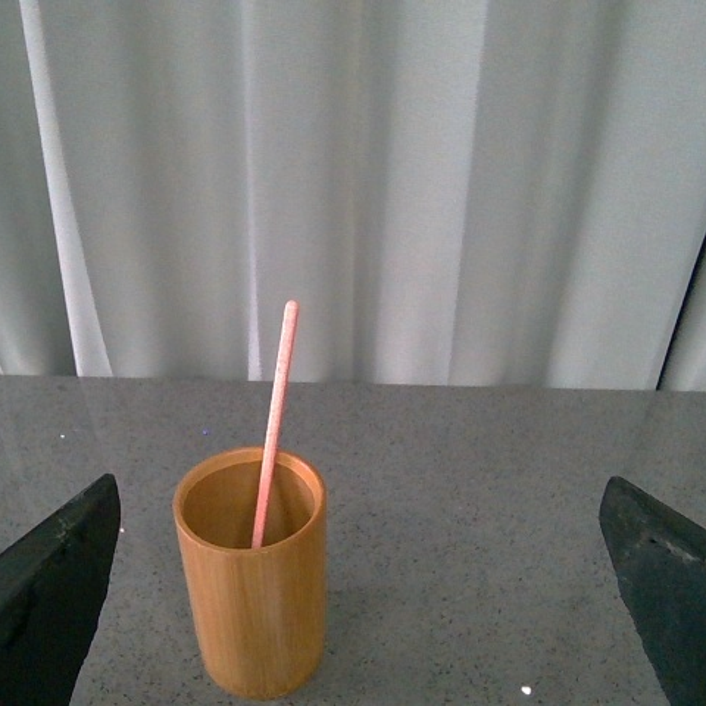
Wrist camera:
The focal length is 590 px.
| jaw tips to the holder located at (250,589) forward along the gripper's pointing direction | 12.2cm |
| the holder located at (250,589) height off gripper centerline, wrist view | 17.8cm down |
| L/R of the holder located at (250,589) w.r.t. gripper | Left |
